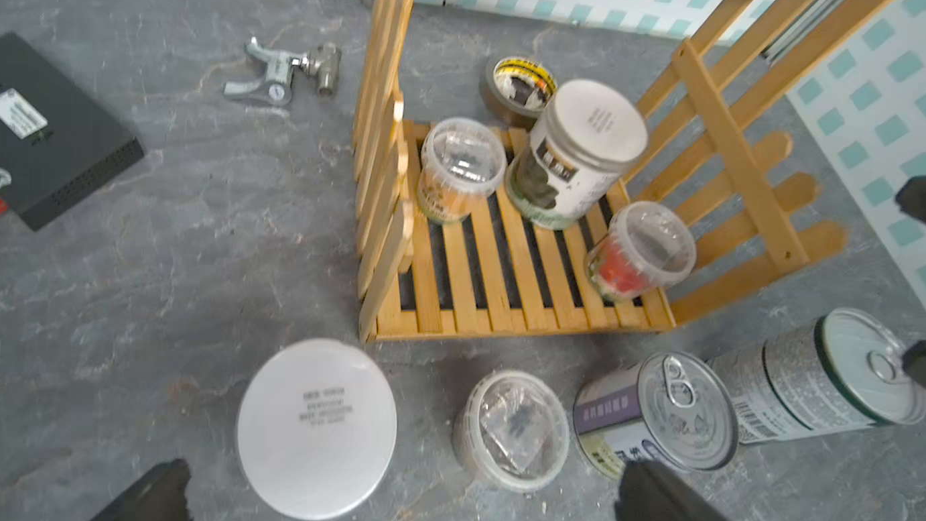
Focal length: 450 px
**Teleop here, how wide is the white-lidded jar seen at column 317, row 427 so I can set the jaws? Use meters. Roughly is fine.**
about 0.08 meters

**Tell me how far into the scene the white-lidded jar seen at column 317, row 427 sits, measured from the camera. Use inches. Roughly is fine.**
about 9 inches

